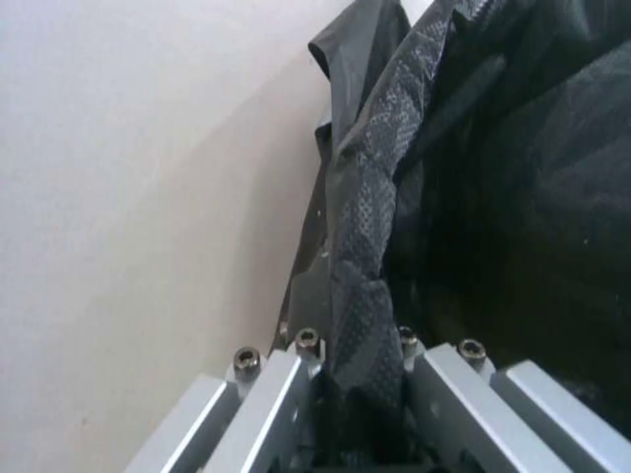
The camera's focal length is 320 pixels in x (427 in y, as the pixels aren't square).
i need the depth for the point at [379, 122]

122 mm

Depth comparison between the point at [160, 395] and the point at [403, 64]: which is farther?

the point at [160, 395]

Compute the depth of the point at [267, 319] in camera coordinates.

366 mm

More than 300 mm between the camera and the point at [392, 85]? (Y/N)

N

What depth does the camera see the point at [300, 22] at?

284 mm

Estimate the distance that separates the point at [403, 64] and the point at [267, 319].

281 mm

